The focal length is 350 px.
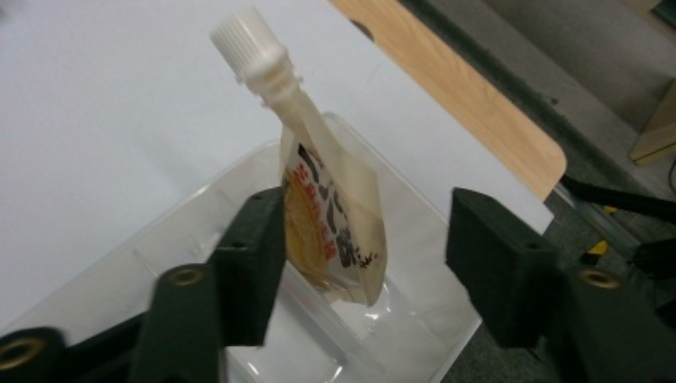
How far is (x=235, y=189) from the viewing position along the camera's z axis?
0.799 feet

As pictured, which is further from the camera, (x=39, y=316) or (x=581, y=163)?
(x=581, y=163)

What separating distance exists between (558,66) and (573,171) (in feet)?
1.462

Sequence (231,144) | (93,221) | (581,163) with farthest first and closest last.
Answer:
(581,163) > (231,144) > (93,221)

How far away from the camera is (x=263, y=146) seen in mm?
263

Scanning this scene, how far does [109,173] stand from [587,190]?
1249 millimetres

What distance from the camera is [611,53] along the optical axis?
1403 millimetres

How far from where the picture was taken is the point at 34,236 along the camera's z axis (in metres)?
0.211

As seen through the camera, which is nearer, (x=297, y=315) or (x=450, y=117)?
(x=297, y=315)

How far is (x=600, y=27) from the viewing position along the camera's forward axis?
144.9cm

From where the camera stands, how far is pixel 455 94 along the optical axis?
35.2 centimetres

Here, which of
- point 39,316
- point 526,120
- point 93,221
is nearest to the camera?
point 39,316

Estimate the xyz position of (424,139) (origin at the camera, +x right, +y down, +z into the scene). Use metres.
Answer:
(0.076, -0.045, 0.301)

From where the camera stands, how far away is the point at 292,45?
0.306m

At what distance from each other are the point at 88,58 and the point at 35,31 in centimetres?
4.3

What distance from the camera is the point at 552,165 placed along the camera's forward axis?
13.64 inches

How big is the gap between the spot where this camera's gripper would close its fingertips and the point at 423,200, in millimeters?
76

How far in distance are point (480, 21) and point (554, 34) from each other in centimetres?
32.8

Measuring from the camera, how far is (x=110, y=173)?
23.4 centimetres

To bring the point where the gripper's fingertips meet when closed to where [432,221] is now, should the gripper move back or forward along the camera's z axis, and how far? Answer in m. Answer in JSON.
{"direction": "forward", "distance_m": 0.069}

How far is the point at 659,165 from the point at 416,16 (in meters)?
1.018

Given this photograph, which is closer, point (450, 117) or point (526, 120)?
point (450, 117)

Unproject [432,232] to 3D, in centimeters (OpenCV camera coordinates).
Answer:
(5.2, 2.2, 18.8)

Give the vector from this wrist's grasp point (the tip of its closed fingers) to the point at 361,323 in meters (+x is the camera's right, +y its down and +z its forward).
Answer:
(0.007, 0.082, 0.119)

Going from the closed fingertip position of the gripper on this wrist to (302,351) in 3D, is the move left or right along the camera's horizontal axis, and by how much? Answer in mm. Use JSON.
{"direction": "left", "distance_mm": 31}

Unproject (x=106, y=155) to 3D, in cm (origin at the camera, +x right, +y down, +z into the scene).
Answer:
(-16.0, -2.4, 23.8)

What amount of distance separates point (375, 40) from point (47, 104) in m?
0.285
